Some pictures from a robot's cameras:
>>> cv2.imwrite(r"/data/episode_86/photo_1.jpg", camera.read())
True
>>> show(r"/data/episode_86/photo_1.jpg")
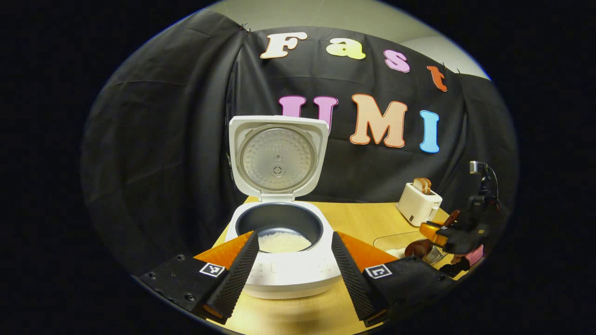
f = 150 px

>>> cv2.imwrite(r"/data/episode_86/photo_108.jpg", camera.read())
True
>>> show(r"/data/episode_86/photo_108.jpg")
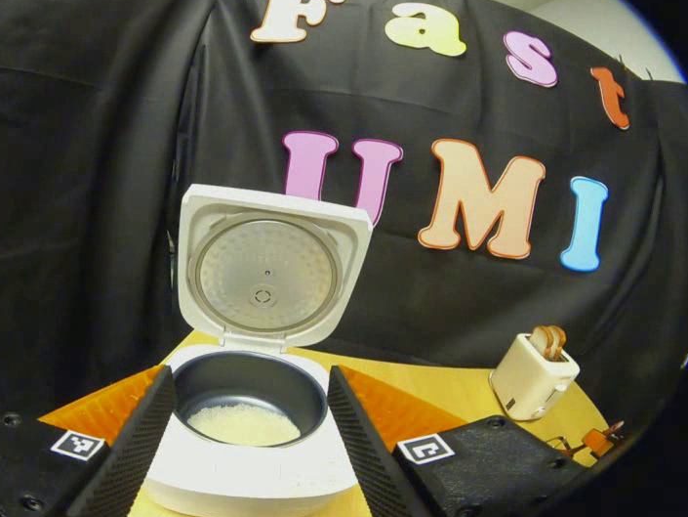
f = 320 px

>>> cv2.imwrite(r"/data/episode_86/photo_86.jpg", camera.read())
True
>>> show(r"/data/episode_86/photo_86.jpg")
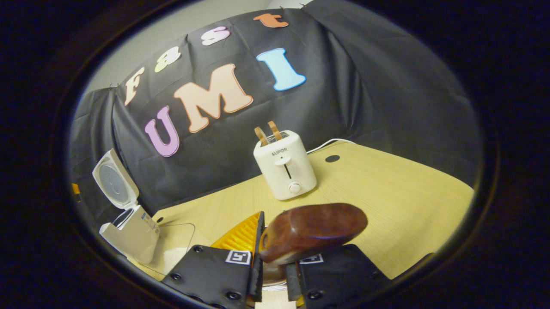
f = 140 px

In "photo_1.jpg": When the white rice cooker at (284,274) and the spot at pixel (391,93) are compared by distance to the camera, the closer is the white rice cooker at (284,274).
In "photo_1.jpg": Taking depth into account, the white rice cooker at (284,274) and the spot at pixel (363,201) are 0.758 m apart.
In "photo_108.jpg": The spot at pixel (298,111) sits 0.734 m from the camera.
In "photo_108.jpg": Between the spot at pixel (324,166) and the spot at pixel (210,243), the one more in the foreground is the spot at pixel (210,243).
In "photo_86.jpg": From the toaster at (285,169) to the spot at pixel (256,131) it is 0.159 m.
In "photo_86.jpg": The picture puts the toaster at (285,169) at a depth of 0.304 m.
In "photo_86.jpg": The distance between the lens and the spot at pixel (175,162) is 0.648 m.
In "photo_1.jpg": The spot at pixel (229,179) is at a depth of 0.776 m.
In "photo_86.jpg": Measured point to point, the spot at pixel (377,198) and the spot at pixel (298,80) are 0.635 m apart.
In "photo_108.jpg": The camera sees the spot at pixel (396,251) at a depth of 0.788 m.
